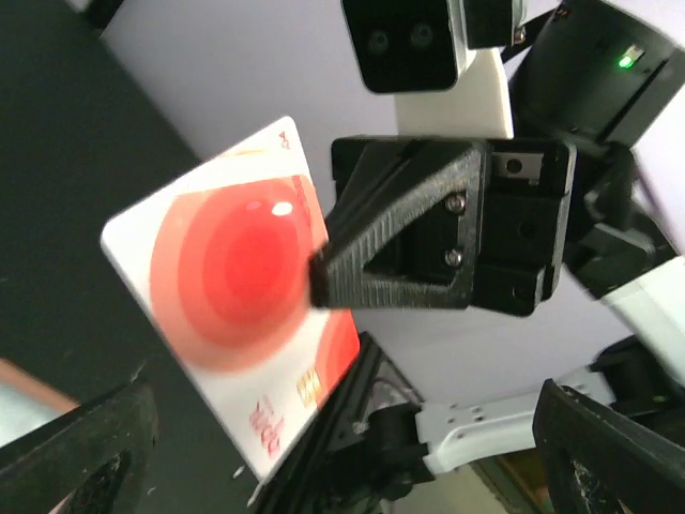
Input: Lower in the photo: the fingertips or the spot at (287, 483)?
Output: the spot at (287, 483)
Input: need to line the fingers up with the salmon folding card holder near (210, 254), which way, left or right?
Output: left
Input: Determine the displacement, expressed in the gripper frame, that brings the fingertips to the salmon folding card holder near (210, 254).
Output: 2.9 cm to the left; 3.4 cm up; 0.9 cm forward
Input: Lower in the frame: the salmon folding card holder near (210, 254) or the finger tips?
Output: the finger tips
